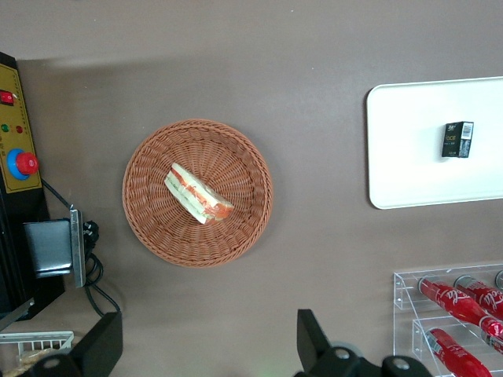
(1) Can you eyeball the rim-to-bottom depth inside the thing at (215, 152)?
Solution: 0.05 m
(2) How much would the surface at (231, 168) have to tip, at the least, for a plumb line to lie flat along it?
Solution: 86 degrees
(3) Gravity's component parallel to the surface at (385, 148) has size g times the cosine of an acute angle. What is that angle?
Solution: 89 degrees
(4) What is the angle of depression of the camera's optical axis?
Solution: 84 degrees
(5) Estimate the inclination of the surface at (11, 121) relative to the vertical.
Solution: 5 degrees
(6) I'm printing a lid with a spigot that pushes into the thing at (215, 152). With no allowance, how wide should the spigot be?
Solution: 0.27 m
